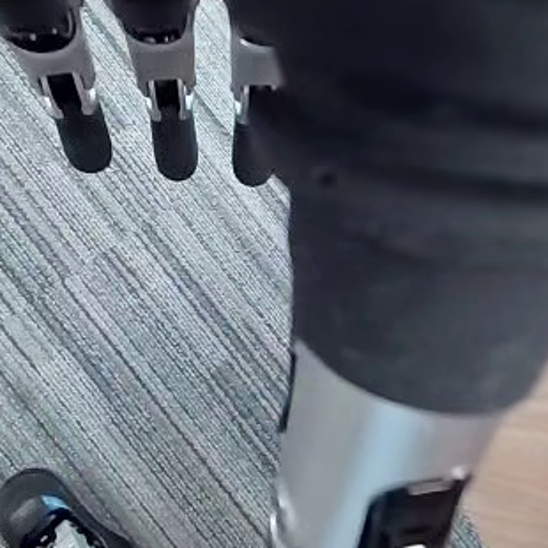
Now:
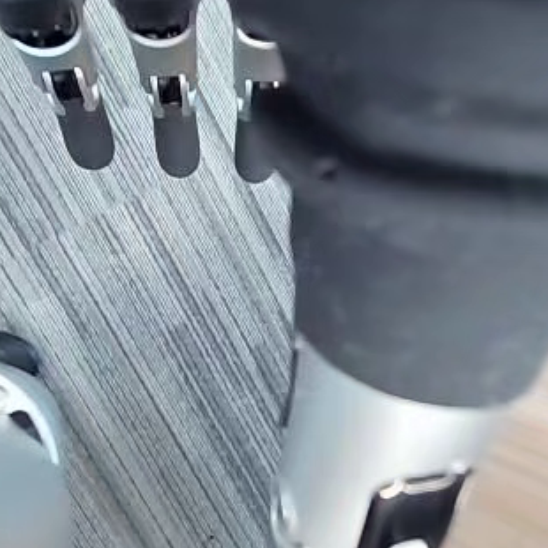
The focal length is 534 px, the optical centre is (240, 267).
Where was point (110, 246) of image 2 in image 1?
[126, 284]
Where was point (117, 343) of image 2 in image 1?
[151, 399]
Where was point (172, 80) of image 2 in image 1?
on the gripper
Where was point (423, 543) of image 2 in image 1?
on the gripper
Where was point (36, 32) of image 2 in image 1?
on the gripper
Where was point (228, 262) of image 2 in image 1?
[268, 283]
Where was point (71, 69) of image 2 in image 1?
on the gripper
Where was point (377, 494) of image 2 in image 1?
on the gripper
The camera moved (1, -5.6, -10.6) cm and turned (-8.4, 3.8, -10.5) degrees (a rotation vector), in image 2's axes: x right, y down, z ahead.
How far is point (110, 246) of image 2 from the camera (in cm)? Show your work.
Same point in image 1: (126, 284)
Lens distortion: small
With the camera's turn undone = (126, 284) rotated by (8.4, -3.8, 10.5) degrees = (93, 180)
Disparity in y = 180 - 246 = -66 px
Pixels from centre = 180 - 267 = -87 px
Depth = (focal length * move down - pixels from centre * move ahead) / disparity = (534 * (-5.6) - (-87) * (-10.6)) / (-66) = (-2990.4 - 922.2) / (-66) = -3912.6 / (-66) = 59.3 cm
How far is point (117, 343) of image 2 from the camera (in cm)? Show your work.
Same point in image 1: (151, 399)
Lens distortion: small
With the camera's turn undone = (151, 399) rotated by (8.4, -3.8, 10.5) degrees = (101, 299)
Disparity in y = 299 - 343 = -44 px
Pixels from centre = 299 - 267 = 32 px
Depth = (focal length * move down - pixels from centre * move ahead) / disparity = (534 * (-5.6) - 32 * (-10.6)) / (-44) = (-2990.4 - (-339.2)) / (-44) = -2651.2 / (-44) = 60.3 cm
